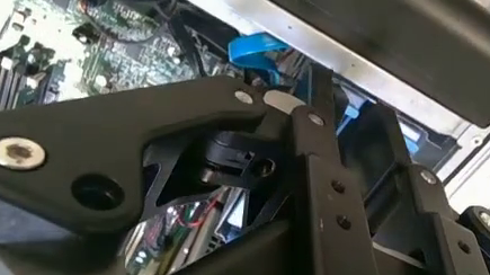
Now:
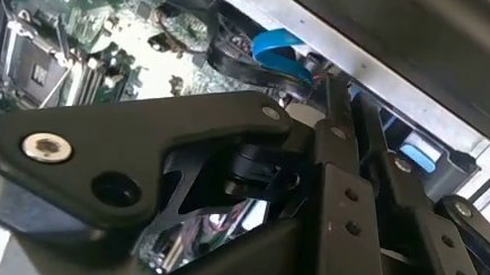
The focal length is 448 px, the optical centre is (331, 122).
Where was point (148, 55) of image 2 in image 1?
[74, 49]
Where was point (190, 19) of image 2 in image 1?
[119, 7]
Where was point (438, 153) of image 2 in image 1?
[418, 135]
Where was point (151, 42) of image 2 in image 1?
[77, 34]
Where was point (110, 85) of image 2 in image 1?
[33, 85]
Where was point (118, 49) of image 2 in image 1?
[32, 42]
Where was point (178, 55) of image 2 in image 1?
[109, 46]
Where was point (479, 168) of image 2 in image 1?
[459, 146]
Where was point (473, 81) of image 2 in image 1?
[455, 73]
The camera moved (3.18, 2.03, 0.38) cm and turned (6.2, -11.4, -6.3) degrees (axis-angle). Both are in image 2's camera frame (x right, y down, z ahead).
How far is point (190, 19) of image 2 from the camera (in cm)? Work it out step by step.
Same point in image 1: (119, 7)
Lens distortion: small
With the camera's turn undone = (119, 7) rotated by (-6.2, 11.4, 6.3) degrees = (233, 47)
Parallax in x = 233 − 190 = 43 px
Pixels from centre = 233 − 331 = -98 px
Depth = (focal length × move right − pixels from centre × move ahead) ÷ parallax = (448 × 3.18 − (-98) × 0.38) ÷ 43 = (1424.64 − (-37.24)) ÷ 43 = 1461.88 ÷ 43 = 34.0 cm
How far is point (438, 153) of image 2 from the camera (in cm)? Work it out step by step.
Same point in image 1: (418, 135)
Lens distortion: small
With the camera's turn undone = (418, 135) rotated by (-6.2, 11.4, 6.3) degrees = (512, 202)
Parallax in x = 512 − 438 = 74 px
Pixels from centre = 512 − 331 = 181 px
Depth = (focal length × move right − pixels from centre × move ahead) ÷ parallax = (448 × 3.18 − 181 × 0.38) ÷ 74 = (1424.64 − 68.78) ÷ 74 = 1355.86 ÷ 74 = 18.3 cm
